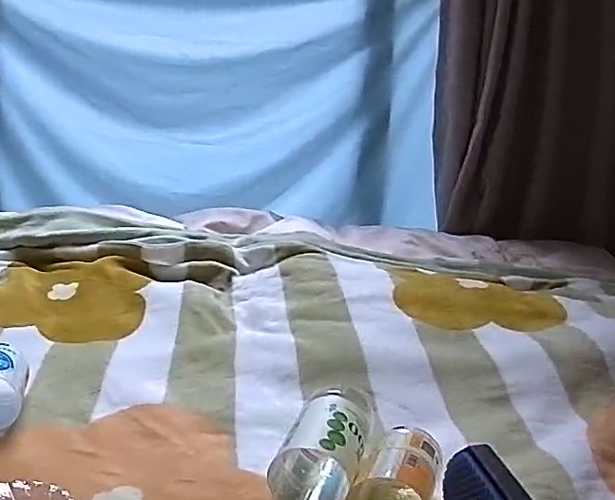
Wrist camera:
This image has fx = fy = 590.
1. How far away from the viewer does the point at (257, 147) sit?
1268 millimeters.
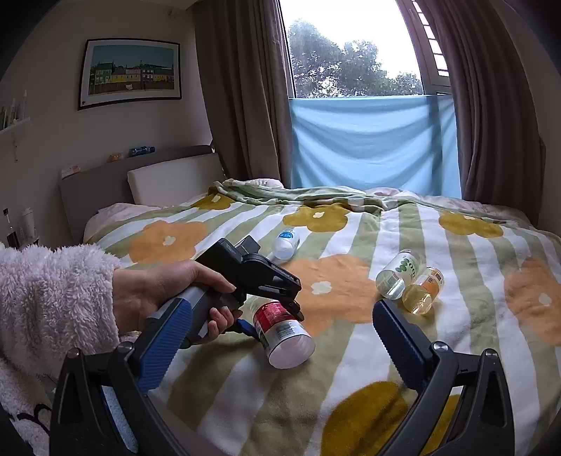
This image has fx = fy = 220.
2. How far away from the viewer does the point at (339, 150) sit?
1156 millimeters.
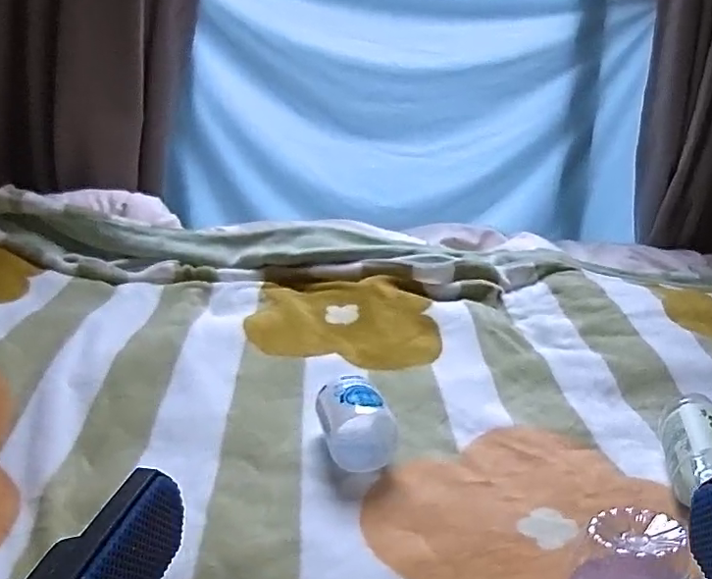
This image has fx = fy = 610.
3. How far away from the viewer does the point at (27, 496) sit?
395 millimeters.
